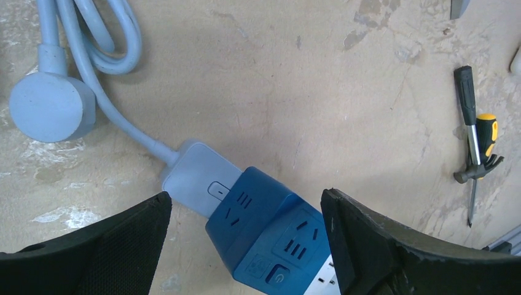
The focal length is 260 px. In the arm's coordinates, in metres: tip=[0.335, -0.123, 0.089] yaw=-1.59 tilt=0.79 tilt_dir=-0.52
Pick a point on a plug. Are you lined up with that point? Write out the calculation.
Plug: at (201, 175)
Going straight down, the gripper lands at: (223, 173)
Offset right in the image ≈ -0.015 m
Offset up in the image ≈ 0.000 m
Image right, in the arm's axes = (cos(yaw), sin(yaw)) = (cos(-1.59), sin(-1.59)) = (-0.019, -1.000)
Image up, in the arm's axes = (-sin(yaw), cos(yaw)) = (1.000, -0.019)
Move = offset right × image right + offset up × image up = -0.015 × (-0.019, -1.000) + 0.000 × (1.000, -0.019) = (0.000, 0.015) m
Target = tip + move = (0.335, -0.123) + (0.000, 0.015) = (0.335, -0.108) m
Distance to move = √(0.000² + 0.015²) = 0.015 m
Lined up (within 0.02 m)? 0.015 < 0.02, so yes
